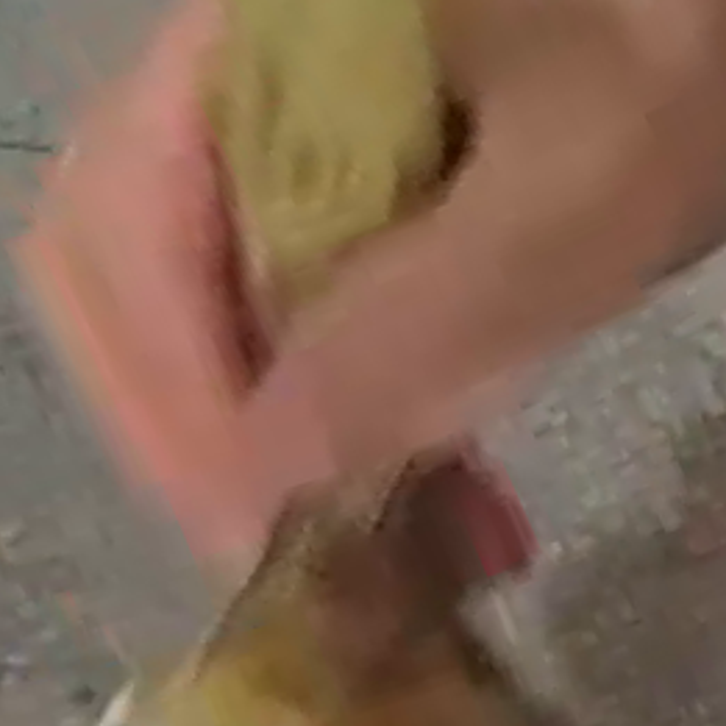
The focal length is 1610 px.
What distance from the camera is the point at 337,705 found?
0.224 meters

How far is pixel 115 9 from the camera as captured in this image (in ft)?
4.224

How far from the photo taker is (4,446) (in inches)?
44.72

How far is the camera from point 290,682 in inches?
8.89

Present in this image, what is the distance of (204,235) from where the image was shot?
194 mm

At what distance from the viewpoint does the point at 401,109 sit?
0.592 feet

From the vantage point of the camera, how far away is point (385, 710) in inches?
8.76

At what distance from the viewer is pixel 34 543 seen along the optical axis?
43.14 inches
